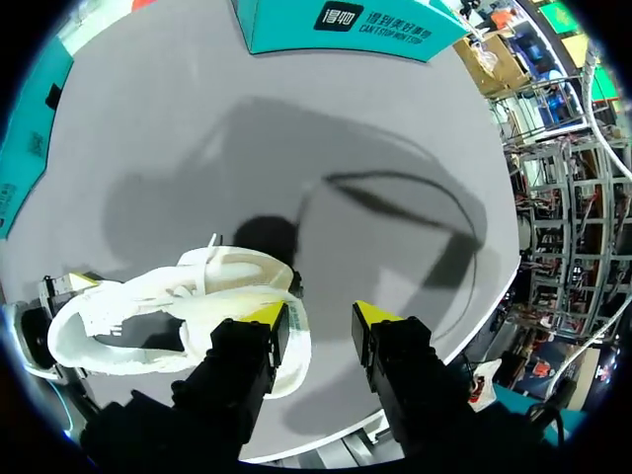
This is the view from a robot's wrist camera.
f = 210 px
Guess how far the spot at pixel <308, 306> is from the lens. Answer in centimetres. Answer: About 22.8 centimetres
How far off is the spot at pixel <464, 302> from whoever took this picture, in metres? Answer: About 0.327 metres
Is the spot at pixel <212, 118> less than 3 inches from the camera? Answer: Nope
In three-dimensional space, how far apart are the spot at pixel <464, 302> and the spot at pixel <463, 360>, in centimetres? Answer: About 205.0 centimetres
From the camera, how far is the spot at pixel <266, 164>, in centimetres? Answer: About 21.3 centimetres
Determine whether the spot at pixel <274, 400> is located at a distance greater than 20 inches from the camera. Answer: Nope
